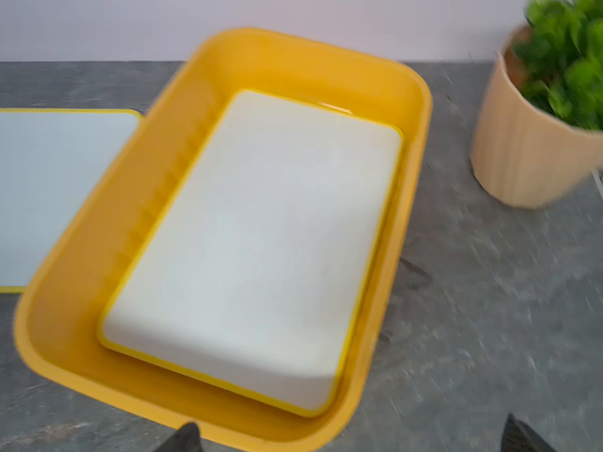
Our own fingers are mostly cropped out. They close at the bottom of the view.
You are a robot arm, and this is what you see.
How far the fingers are from the yellow-edged whiteboard at (255, 248)? I need it in cm.
The gap from the gripper tips to the yellow-edged whiteboard at (255, 248) is around 26 cm.

